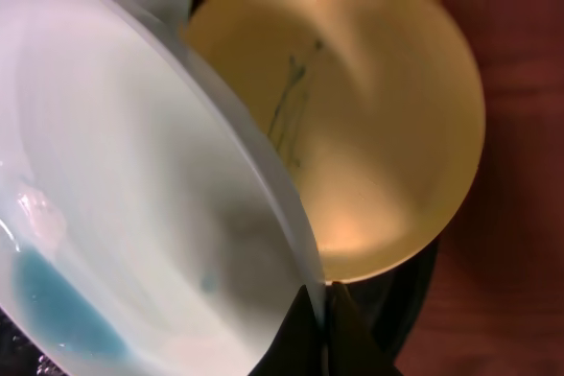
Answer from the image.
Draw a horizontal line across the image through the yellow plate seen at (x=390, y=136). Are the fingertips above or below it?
Below.
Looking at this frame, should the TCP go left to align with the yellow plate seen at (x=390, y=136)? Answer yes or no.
No.
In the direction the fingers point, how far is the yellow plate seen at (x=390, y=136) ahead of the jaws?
~13.0 centimeters.
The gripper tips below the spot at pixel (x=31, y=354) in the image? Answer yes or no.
No.
